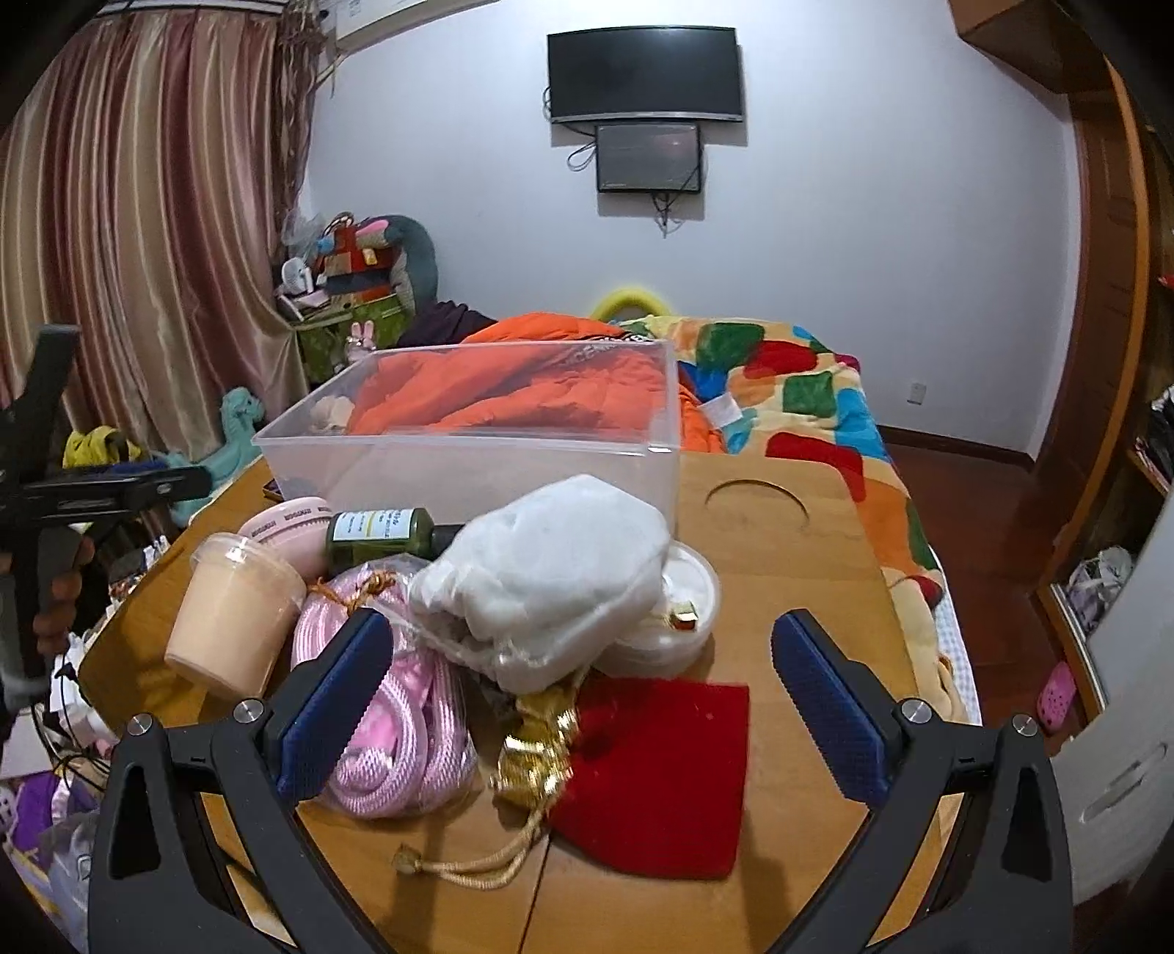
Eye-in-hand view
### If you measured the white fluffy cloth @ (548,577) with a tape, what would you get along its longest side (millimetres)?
94mm

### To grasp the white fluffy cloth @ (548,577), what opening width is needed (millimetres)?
61mm

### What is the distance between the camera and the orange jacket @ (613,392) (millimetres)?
343mm

